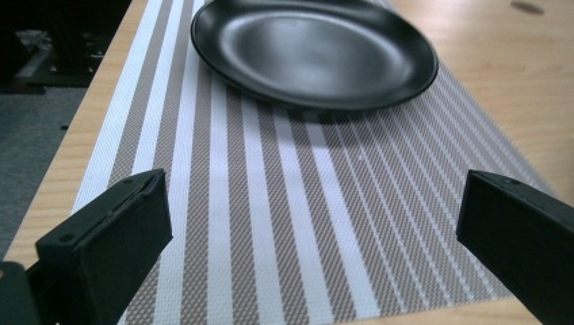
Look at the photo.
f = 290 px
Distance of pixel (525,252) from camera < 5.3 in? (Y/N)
Y
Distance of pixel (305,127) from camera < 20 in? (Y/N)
Y
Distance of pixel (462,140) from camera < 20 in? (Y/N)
Y
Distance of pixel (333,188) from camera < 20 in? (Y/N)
Y
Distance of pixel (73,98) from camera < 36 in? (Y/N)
N
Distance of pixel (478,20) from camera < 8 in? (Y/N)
N
